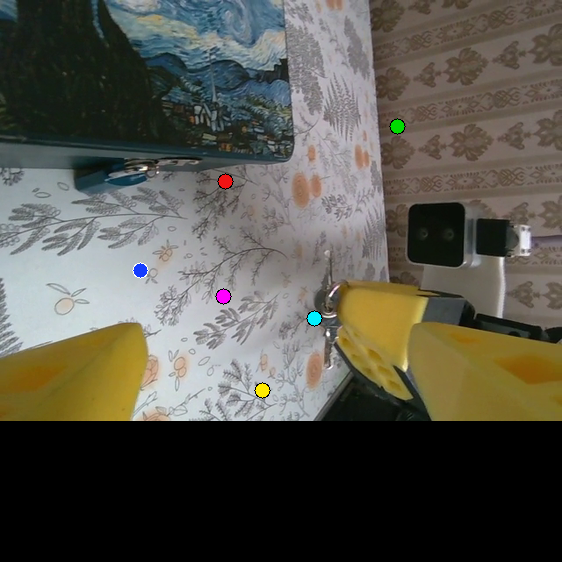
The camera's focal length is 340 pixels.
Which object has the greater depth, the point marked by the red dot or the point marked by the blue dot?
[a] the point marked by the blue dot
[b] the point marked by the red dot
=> [b]
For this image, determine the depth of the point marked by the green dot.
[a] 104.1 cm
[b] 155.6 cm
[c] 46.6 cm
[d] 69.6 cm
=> [d]
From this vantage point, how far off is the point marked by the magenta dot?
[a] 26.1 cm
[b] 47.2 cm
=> [a]
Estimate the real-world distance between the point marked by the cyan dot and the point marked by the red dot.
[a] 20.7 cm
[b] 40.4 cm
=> [a]
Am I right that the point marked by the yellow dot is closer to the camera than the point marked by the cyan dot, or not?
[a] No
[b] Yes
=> [b]
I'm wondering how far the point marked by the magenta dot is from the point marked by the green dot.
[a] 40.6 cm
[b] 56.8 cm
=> [b]
